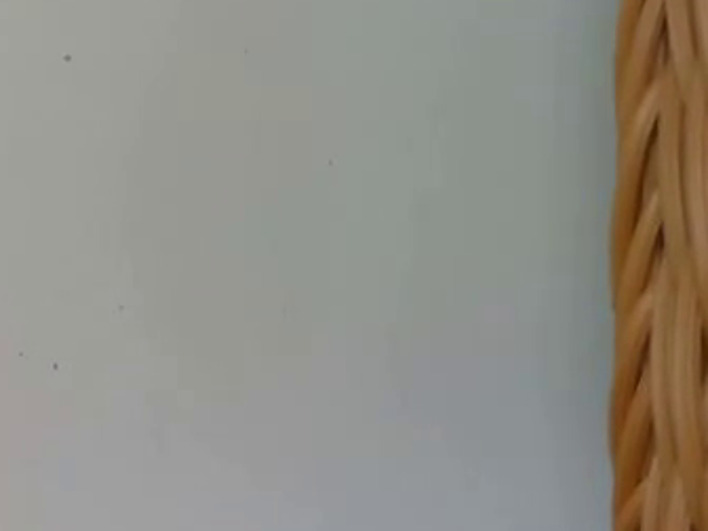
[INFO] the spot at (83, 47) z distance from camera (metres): 0.27
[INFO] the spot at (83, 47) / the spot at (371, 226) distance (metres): 0.08
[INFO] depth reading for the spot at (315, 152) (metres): 0.29
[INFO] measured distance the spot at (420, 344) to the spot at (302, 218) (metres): 0.04
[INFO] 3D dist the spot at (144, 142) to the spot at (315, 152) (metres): 0.04
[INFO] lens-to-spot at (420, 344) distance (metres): 0.30
